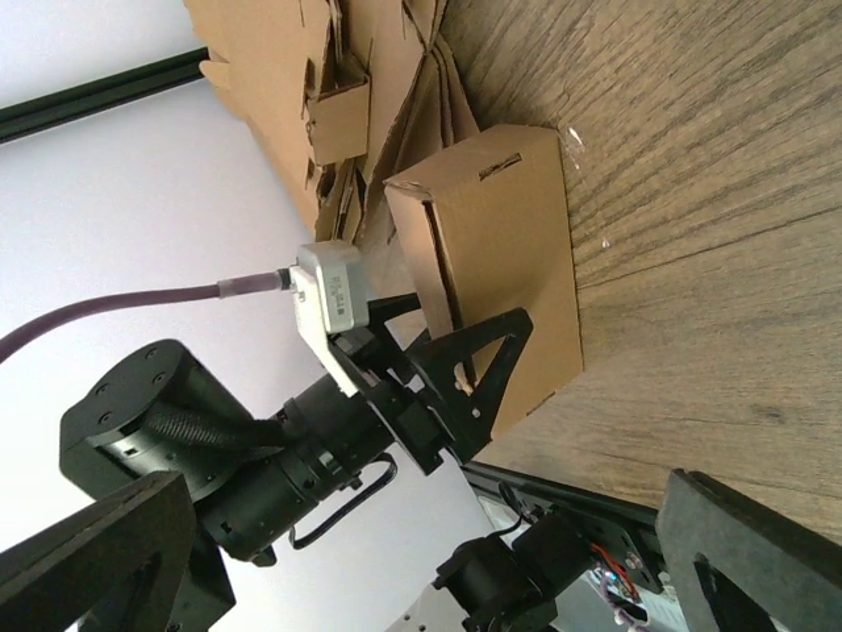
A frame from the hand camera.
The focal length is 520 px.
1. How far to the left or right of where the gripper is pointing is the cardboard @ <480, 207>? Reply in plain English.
Close to 2.9 centimeters right.
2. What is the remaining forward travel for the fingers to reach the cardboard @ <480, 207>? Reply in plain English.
About 19.9 centimeters.
